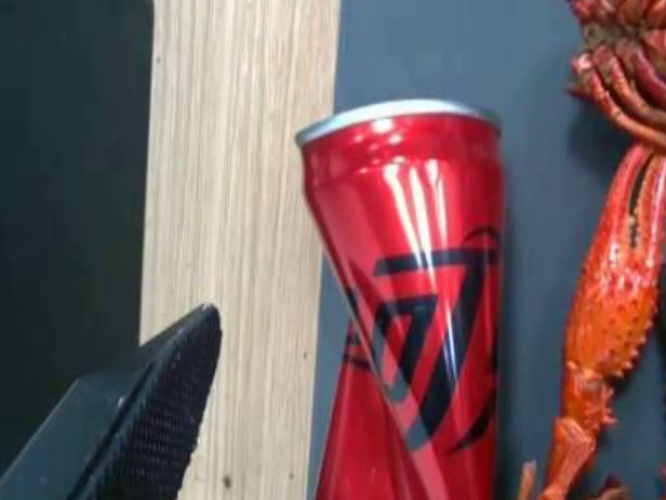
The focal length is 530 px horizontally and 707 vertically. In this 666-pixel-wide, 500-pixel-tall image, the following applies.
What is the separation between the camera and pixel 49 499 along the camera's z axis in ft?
0.236

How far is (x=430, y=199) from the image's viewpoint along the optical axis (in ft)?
0.415

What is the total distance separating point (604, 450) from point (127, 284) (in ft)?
0.929

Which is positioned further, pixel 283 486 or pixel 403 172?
pixel 283 486

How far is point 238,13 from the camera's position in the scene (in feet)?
0.849

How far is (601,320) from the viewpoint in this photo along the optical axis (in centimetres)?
11.7

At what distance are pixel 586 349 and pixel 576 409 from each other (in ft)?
0.037

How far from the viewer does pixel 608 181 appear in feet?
0.442

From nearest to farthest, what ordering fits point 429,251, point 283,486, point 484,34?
point 429,251, point 484,34, point 283,486

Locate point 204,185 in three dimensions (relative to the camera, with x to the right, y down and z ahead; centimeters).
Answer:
(-6.4, -2.5, 27.8)

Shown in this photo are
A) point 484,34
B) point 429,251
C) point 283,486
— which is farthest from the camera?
point 283,486

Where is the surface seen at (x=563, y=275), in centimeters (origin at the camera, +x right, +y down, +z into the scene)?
(6.6, 0.5, 14.3)

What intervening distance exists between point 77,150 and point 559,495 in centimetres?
28.5

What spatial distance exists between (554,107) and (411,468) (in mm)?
86

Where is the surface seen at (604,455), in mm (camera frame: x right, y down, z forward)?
(70, 39, 127)

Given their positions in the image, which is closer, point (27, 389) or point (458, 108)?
point (458, 108)

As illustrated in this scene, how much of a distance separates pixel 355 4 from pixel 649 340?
0.138 m

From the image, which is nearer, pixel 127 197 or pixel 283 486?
pixel 283 486

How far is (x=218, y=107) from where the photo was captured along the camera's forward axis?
270 millimetres

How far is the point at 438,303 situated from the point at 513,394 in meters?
0.046

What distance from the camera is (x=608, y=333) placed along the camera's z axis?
0.116 metres

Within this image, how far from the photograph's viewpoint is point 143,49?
0.330 metres

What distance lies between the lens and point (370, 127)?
12.9cm
